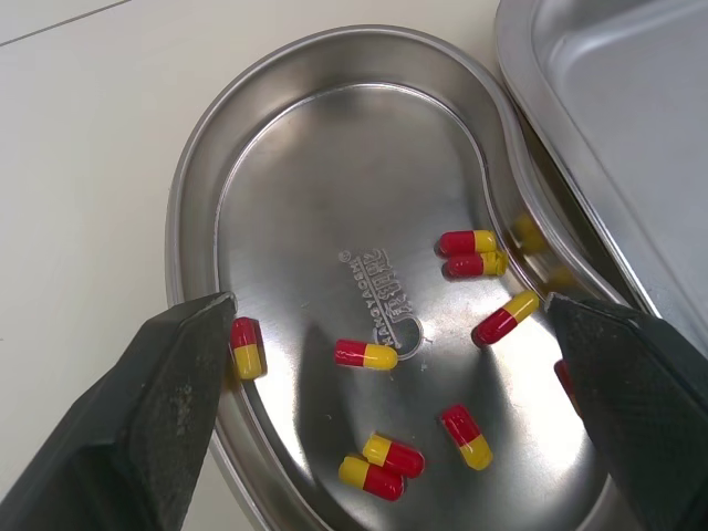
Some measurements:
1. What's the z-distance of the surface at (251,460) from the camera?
11.4 centimeters
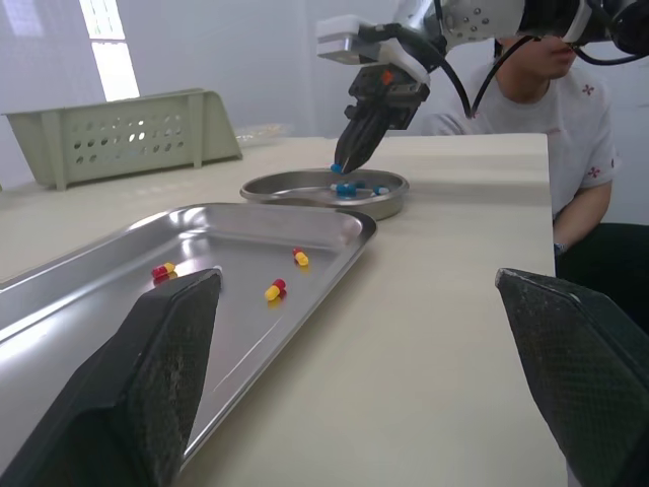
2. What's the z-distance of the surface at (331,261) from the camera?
29.2 centimeters
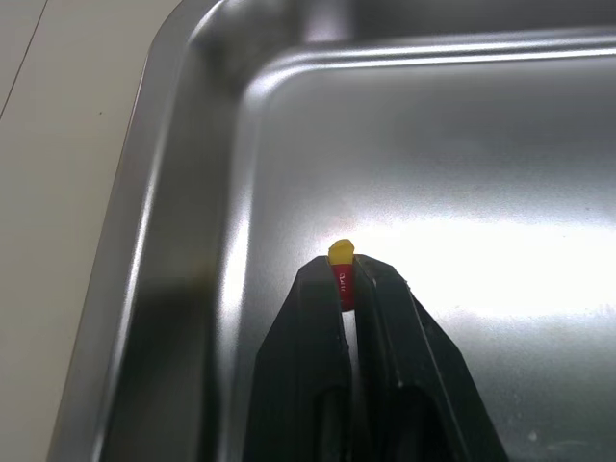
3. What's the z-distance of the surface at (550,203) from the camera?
10.7 centimeters
